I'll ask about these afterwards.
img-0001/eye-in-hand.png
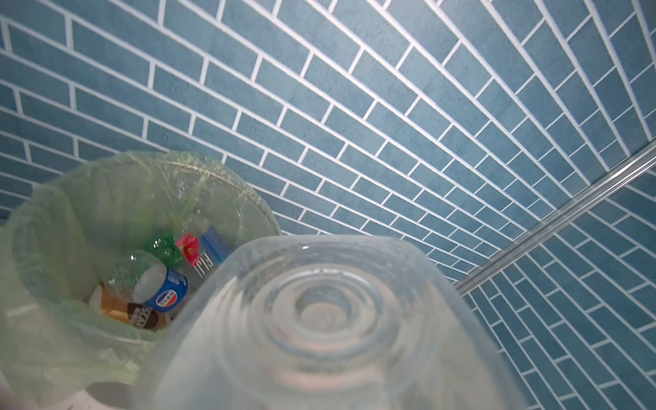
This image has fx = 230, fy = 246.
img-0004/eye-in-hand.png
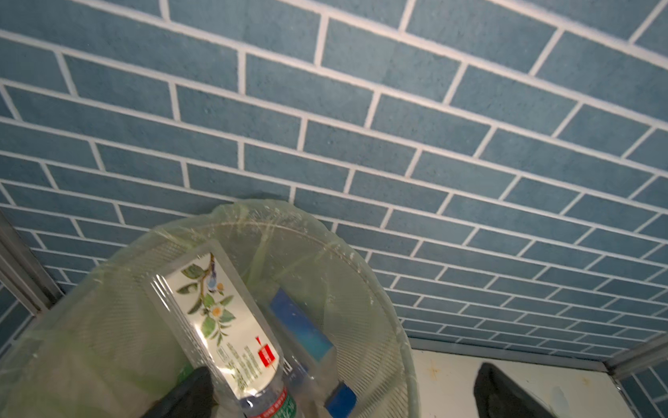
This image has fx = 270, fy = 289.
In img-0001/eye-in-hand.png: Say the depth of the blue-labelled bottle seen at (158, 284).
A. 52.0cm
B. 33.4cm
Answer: B. 33.4cm
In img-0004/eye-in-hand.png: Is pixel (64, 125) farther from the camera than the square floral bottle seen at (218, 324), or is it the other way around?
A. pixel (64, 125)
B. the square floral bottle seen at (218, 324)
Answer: A. pixel (64, 125)
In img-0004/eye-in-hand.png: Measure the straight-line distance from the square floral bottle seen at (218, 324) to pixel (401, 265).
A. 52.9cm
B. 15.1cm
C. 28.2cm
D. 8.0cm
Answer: C. 28.2cm
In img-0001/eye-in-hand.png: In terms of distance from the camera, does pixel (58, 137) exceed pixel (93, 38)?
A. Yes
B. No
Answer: A. Yes
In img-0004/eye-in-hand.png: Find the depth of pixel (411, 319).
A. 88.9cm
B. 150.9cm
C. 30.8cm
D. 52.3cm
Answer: D. 52.3cm
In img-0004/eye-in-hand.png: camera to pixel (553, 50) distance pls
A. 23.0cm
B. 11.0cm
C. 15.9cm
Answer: A. 23.0cm
